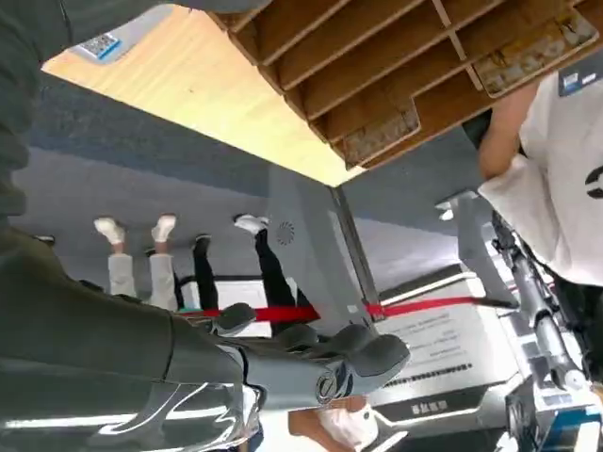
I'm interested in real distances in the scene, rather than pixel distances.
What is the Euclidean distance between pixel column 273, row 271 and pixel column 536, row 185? 169.7 cm
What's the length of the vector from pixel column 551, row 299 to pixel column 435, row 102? 187.6 cm
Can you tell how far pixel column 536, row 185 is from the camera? 89.6 cm
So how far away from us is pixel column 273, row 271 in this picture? 240.7 cm
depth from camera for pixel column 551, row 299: 179.8 cm
